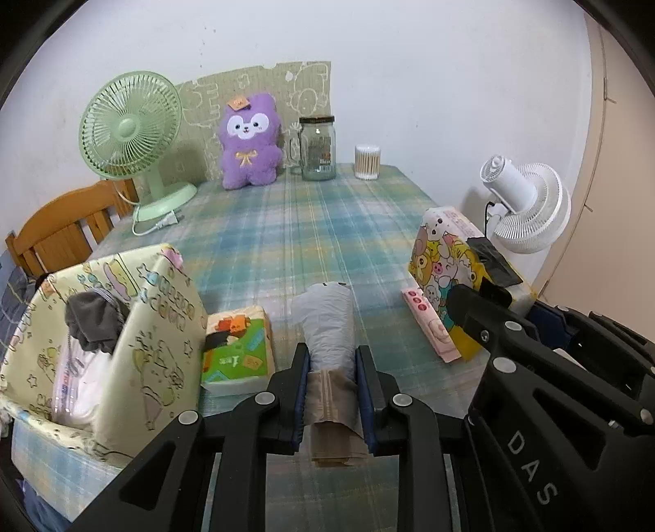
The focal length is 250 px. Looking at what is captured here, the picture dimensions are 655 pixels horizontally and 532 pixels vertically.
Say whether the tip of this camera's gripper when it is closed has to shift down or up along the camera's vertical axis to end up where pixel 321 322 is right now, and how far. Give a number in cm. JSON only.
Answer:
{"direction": "up", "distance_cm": 1.8}

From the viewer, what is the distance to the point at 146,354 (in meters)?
0.107

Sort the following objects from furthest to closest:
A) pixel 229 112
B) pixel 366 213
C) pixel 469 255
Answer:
pixel 229 112
pixel 366 213
pixel 469 255

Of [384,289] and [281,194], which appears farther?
[281,194]

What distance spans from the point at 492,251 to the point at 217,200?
1.589 feet

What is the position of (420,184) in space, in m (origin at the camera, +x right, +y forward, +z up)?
(0.257, 0.646, 0.291)

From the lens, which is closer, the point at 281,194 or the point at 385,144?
the point at 281,194

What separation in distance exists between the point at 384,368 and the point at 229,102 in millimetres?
582

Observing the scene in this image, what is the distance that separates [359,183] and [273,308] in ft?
1.165

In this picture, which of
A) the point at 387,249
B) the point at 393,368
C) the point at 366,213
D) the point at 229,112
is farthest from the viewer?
the point at 229,112

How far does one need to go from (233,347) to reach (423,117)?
66.7 cm

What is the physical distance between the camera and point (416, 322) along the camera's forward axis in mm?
224

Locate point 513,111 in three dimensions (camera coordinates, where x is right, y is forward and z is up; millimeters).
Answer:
(565, 476, 541)

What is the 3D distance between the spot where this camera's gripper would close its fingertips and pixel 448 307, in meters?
0.066

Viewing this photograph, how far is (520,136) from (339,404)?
0.931 metres

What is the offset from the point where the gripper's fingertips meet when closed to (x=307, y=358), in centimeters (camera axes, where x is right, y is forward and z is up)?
(-0.9, -2.6, 0.4)

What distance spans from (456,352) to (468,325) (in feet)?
0.391

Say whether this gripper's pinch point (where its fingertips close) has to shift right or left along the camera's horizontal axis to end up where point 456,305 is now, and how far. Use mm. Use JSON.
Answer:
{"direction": "right", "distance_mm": 60}

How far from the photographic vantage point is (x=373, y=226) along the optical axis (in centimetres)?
35.1

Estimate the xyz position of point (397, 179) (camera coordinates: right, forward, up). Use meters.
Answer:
(0.149, 0.510, 0.238)

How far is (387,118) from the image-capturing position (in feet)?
1.680

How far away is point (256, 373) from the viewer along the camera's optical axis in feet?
0.535

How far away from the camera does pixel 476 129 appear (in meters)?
0.532

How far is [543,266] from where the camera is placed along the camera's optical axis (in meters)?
0.901

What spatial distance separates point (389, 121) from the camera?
0.518 metres

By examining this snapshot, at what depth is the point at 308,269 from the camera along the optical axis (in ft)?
0.926

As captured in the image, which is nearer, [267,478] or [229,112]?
[267,478]
